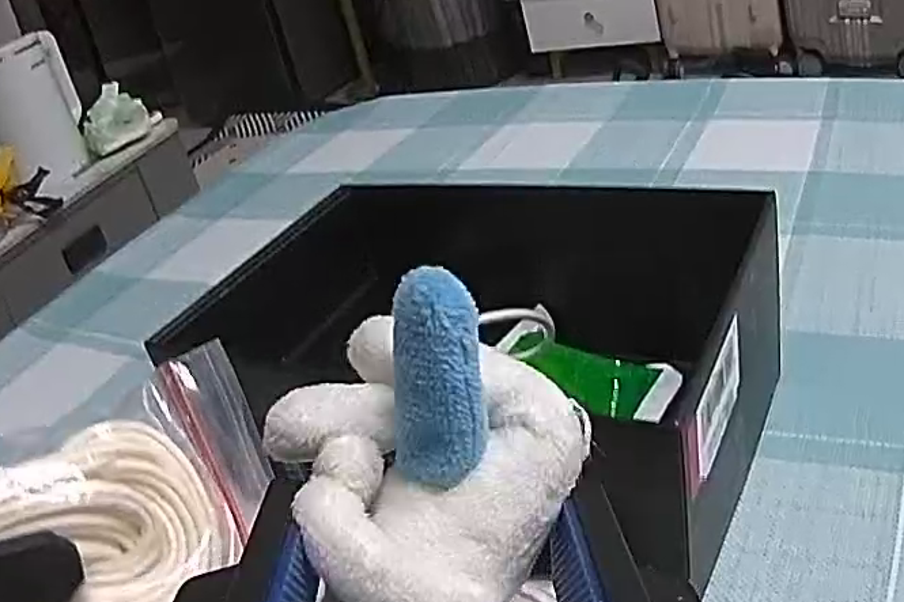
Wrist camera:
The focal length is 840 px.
<question>Longest visible extent of the blue ear (centimetres)? Reply in plain English.</question>
<answer>About 3.0 centimetres, I think.</answer>
<question>How wide does the hand have to open to take the blue ear (centimetres)? Reply in plain English.</question>
<answer>The blue ear: about 1.1 centimetres.</answer>
<question>How do the black box @ (639, 272) and the blue ear compare, which is closer to the camera? Reply in plain English.</question>
<answer>The blue ear, it seems.</answer>
